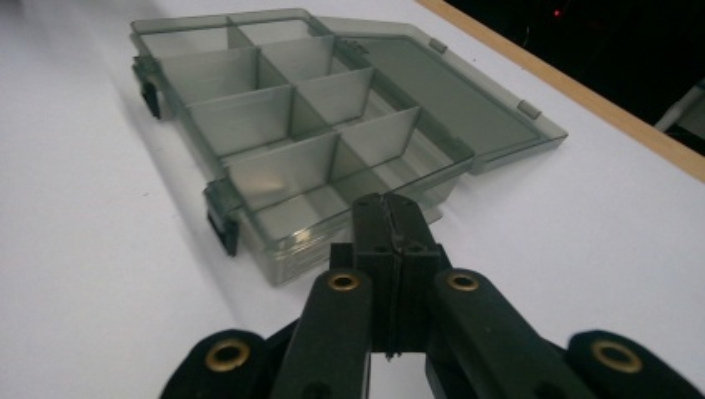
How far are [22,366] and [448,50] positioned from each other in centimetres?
38.5

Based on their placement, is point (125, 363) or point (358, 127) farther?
point (358, 127)

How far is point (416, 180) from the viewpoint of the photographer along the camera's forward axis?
17.6cm

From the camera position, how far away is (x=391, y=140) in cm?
23.1

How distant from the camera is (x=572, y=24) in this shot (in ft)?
5.54

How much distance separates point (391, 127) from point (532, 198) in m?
0.12

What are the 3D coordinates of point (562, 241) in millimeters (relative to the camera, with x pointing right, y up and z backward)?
(135, -27, -230)

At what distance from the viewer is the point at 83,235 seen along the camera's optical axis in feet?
0.58

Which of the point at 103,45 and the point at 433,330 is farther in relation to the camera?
the point at 103,45

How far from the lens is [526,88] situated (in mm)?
359

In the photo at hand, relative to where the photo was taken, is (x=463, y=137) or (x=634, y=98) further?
(x=634, y=98)

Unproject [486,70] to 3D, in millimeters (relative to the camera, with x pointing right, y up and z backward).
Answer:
(139, 133, -371)

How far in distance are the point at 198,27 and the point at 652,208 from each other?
0.36m

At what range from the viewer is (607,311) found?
0.20 m

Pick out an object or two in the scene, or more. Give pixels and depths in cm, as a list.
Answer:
- latch (223, 218): 15.9 cm

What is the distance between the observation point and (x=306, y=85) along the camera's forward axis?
223 millimetres

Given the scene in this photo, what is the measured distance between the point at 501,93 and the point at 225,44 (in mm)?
246

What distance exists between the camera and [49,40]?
273mm
